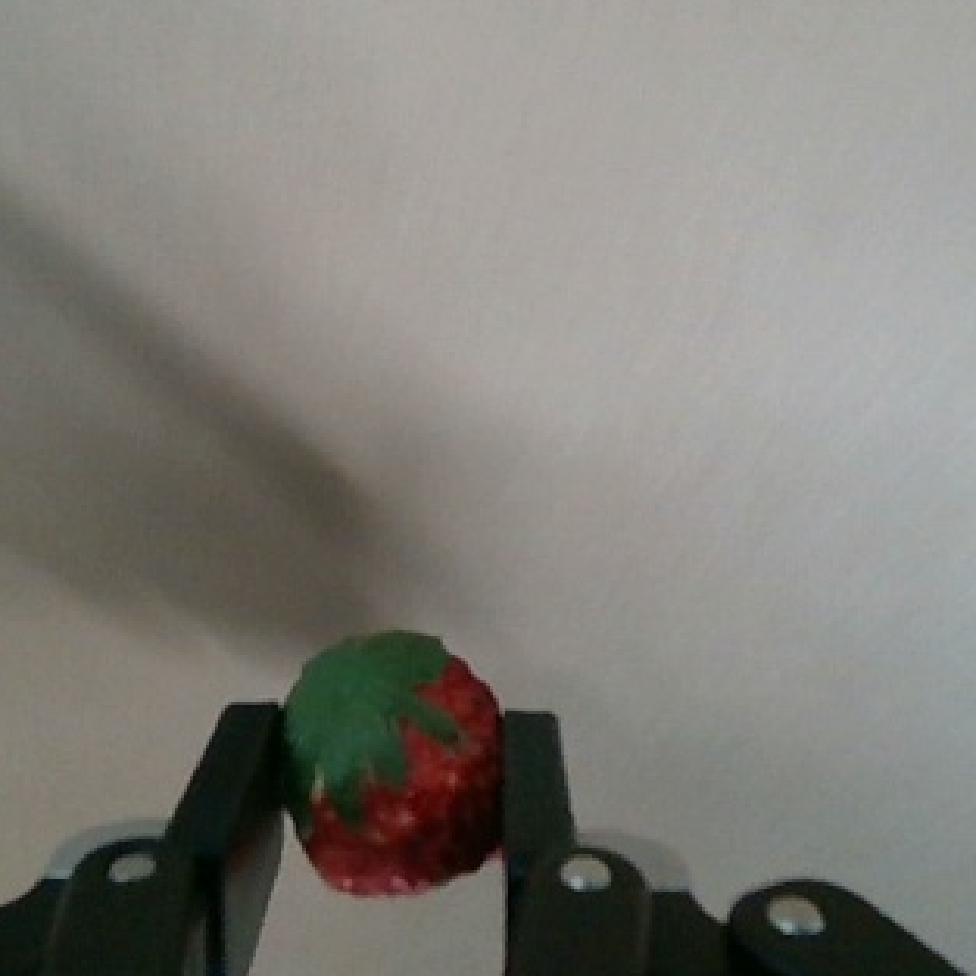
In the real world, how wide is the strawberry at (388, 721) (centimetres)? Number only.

2.6

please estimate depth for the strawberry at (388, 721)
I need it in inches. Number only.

5.6

